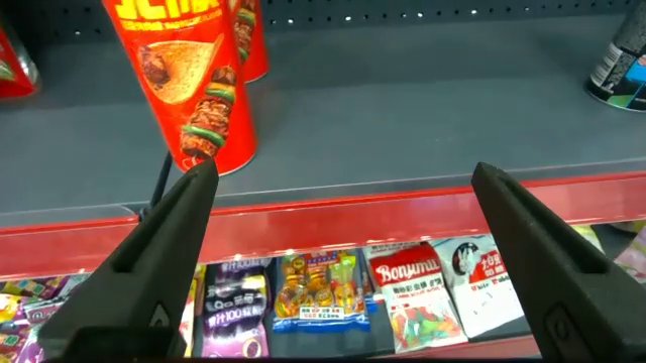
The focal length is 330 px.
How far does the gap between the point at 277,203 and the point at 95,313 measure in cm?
16.7

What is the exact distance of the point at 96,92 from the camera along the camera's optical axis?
0.329 meters

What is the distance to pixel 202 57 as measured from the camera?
0.187m

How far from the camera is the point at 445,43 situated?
1.321ft

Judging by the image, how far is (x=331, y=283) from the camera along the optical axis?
1.917 feet

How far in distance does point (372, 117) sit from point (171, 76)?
0.553 ft

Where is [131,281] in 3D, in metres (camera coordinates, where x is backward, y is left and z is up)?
(-0.075, 0.043, -0.021)

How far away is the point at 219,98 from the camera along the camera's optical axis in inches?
8.17

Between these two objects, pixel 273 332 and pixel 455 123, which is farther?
pixel 273 332

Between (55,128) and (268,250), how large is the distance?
22.5 cm

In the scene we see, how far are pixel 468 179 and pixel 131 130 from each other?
0.278 m

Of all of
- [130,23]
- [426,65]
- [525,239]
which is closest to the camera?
[525,239]

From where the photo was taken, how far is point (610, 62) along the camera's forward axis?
0.298 metres

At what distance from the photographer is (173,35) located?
174 millimetres

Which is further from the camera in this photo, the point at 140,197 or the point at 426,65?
the point at 426,65

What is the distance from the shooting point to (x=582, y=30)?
1.383ft

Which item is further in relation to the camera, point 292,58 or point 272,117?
point 292,58

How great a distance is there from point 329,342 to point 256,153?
408mm

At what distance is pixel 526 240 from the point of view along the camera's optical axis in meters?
0.097

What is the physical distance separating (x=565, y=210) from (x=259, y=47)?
303mm

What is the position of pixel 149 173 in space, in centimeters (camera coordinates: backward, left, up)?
(-24.8, 12.9, 1.1)

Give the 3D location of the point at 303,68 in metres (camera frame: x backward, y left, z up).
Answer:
(-0.359, 0.021, 0.131)

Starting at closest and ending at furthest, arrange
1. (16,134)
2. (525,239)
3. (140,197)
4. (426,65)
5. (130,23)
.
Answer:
(525,239) < (130,23) < (140,197) < (16,134) < (426,65)
